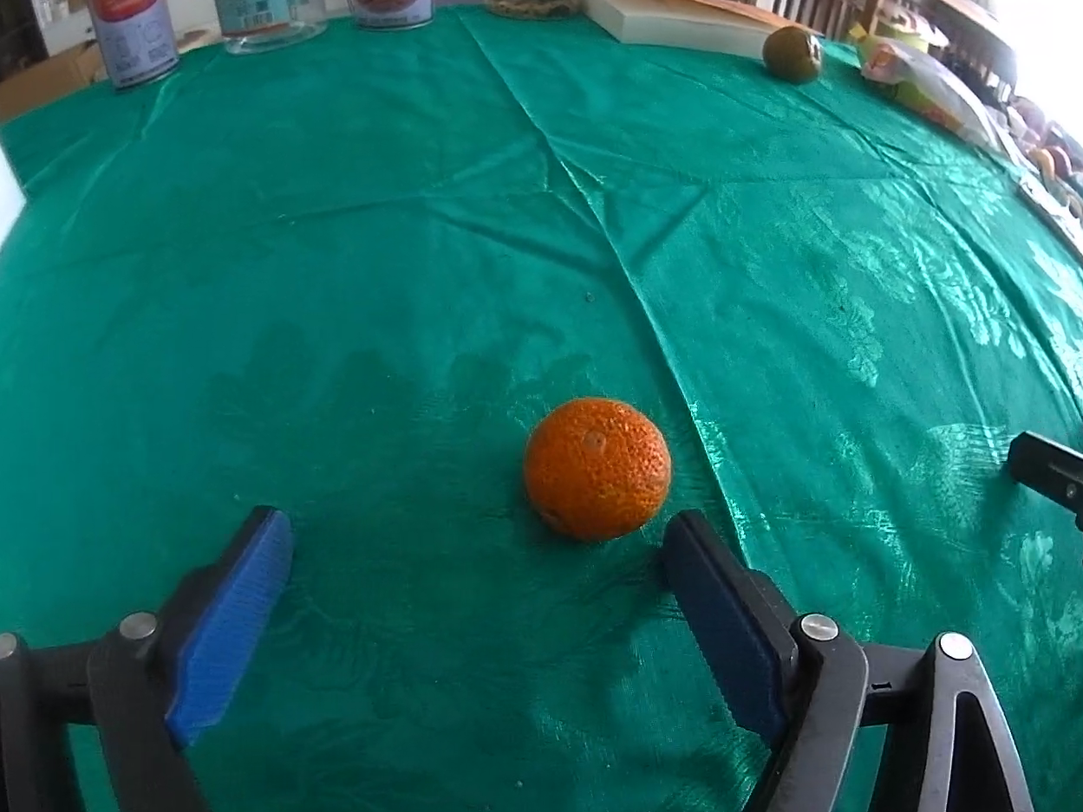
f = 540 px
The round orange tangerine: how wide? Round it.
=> 3 centimeters
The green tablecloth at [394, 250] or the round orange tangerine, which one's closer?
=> The round orange tangerine
